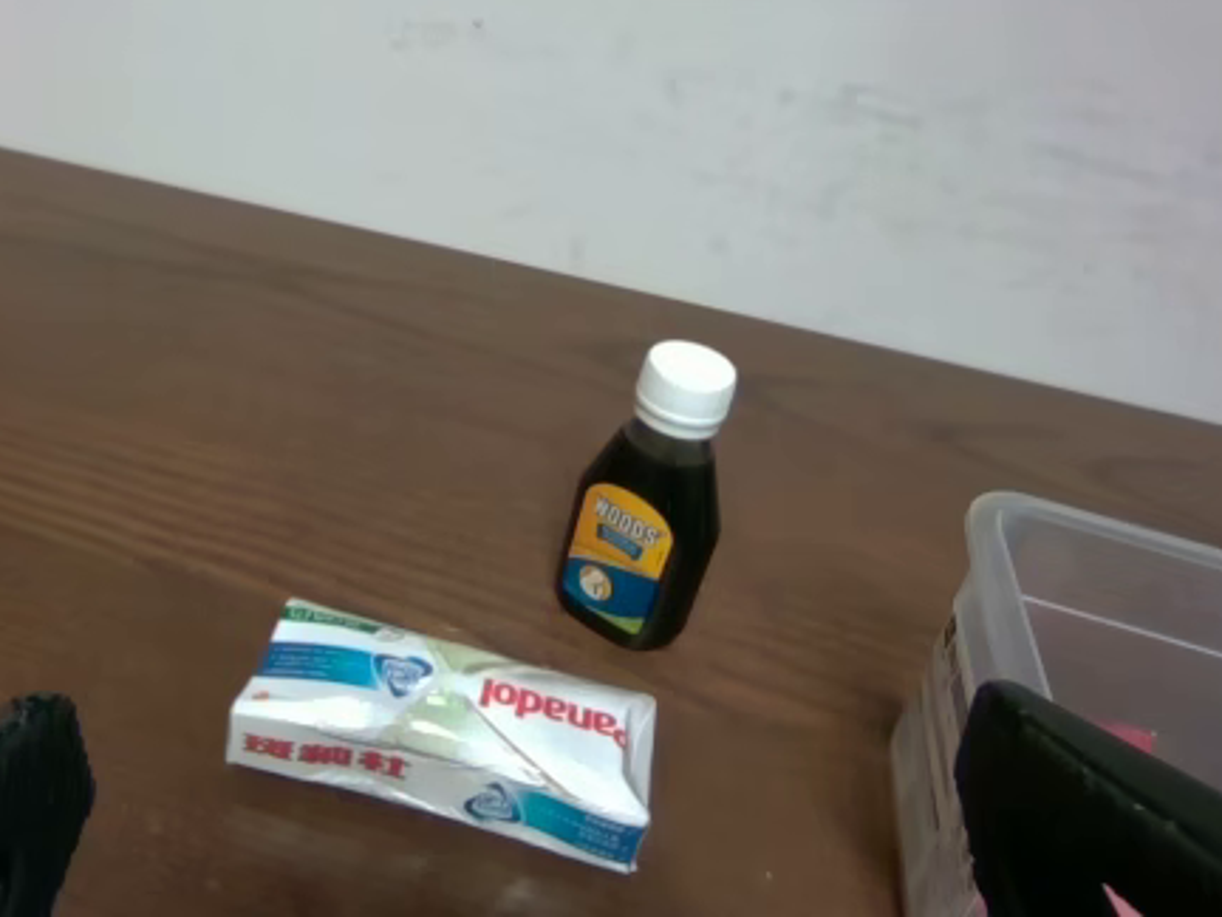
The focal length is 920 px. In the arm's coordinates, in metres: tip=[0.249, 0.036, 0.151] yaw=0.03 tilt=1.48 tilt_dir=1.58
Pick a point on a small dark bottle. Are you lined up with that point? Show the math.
Small dark bottle: pixel (643, 533)
Going straight down, the gripper lands: below the picture
Gap right in the picture ~ 0.070 m
Gap up in the picture ~ 0.182 m
Picture right, in the arm's axes = (cos(yaw), sin(yaw)) = (cos(0.03), sin(0.03)) = (1.000, 0.030)
Picture up, in the arm's axes = (-sin(yaw), cos(yaw)) = (-0.030, 1.000)
Move = gap right * picture right + gap up * picture up = 0.070 * (1.000, 0.030) + 0.182 * (-0.030, 1.000) = (0.065, 0.184) m
Goal = tip + move = (0.249, 0.036) + (0.065, 0.184) = (0.314, 0.220) m
Length of the move = sqrt(0.065**2 + 0.184**2) = 0.195 m
Lined up (within 0.02 m)? 0.195 >= 0.02, so no
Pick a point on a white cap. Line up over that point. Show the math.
White cap: pixel (680, 394)
Going straight down, the gripper lands: below the picture
Gap right in the picture ~ 0.069 m
Gap up in the picture ~ 0.185 m
Picture right, in the arm's axes = (cos(yaw), sin(yaw)) = (cos(0.03), sin(0.03)) = (1.000, 0.030)
Picture up, in the arm's axes = (-sin(yaw), cos(yaw)) = (-0.030, 1.000)
Move = gap right * picture right + gap up * picture up = 0.069 * (1.000, 0.030) + 0.185 * (-0.030, 1.000) = (0.063, 0.187) m
Goal = tip + move = (0.249, 0.036) + (0.063, 0.187) = (0.312, 0.223) m
Length of the move = sqrt(0.063**2 + 0.187**2) = 0.197 m
Lined up already (within 0.02 m)? 0.197 >= 0.02, so no
